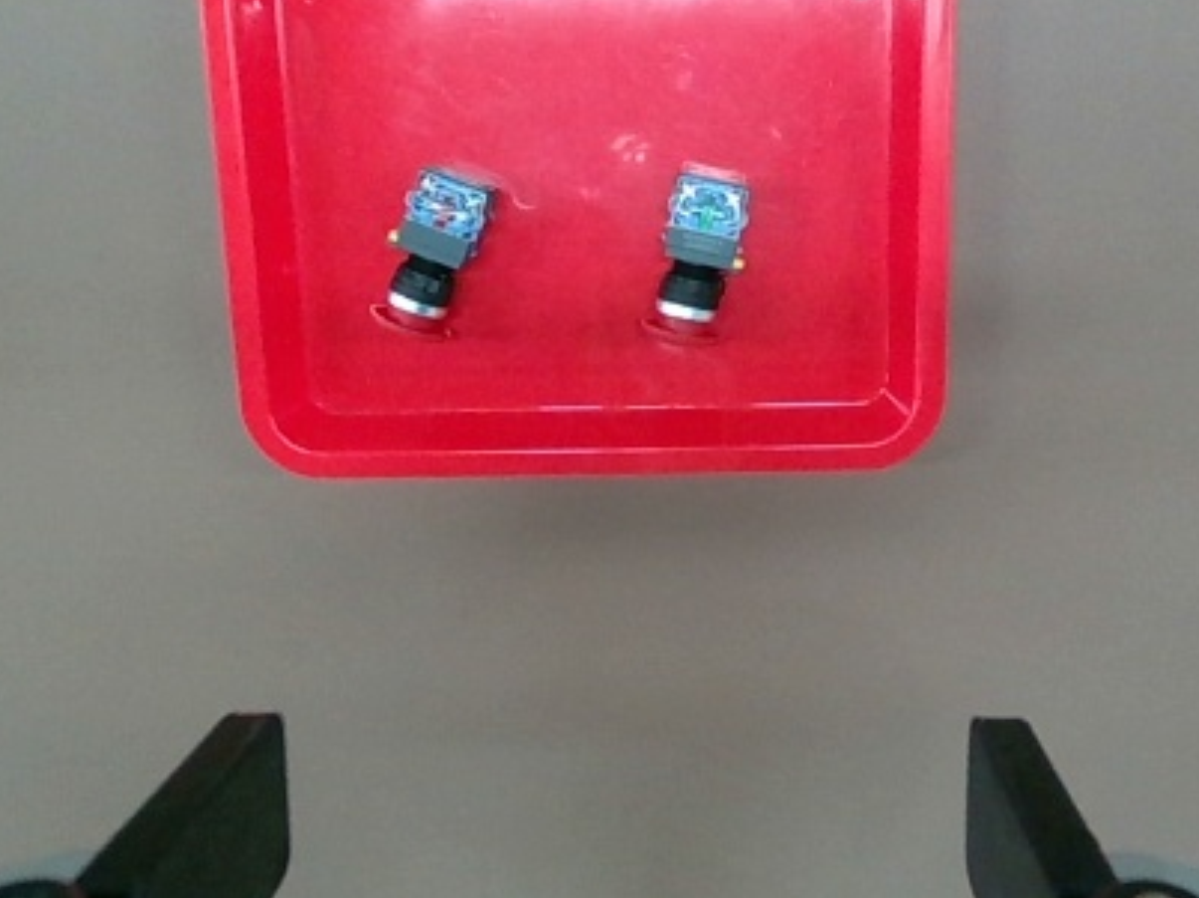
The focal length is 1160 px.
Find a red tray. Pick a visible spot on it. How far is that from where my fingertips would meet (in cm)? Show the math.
Where the fingertips would meet: at (631, 742), depth ≈ 16.4 cm
Red tray: at (571, 52), depth ≈ 53.7 cm
Forward = object depth − fingertip depth = 53.7 − 16.4 = 37.3 cm
Right of the fingertips ≈ -5.1 cm
Down from the fingertips ≈ -18.0 cm
Straight-line distance = √(forward² + right² + down²) = √(37.3² + (-5.1)² + (-18.0)²) = 41.7 cm
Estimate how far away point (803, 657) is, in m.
0.60
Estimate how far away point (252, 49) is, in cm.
51.9
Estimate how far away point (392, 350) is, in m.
0.56
